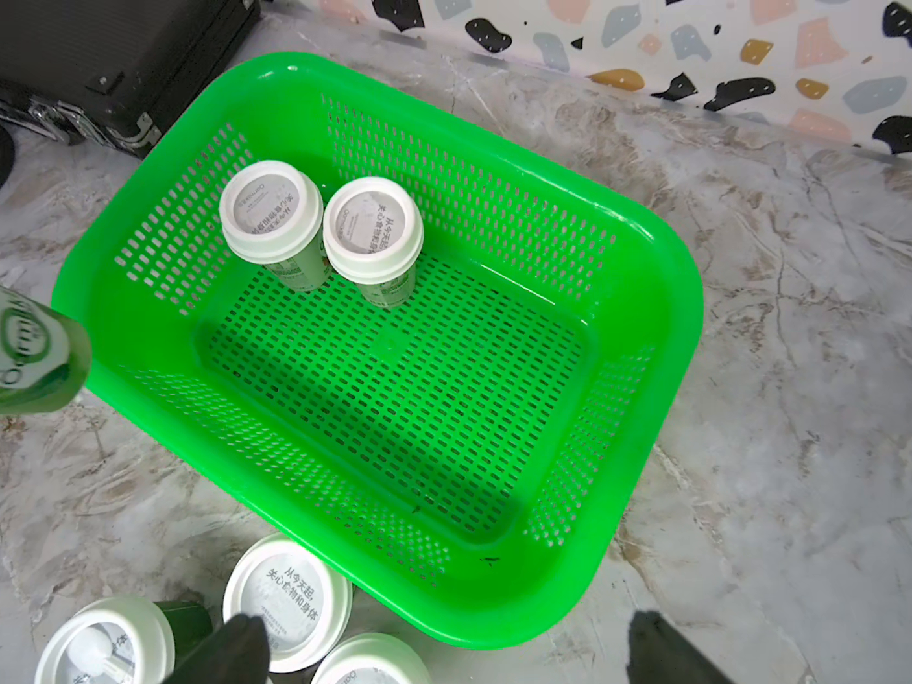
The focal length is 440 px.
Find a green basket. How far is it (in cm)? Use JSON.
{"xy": [437, 436], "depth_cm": 33.9}
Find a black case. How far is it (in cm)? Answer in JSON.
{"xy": [95, 69], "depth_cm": 38.5}
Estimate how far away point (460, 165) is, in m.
0.311
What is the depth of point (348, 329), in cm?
36.5
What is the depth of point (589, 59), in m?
0.431
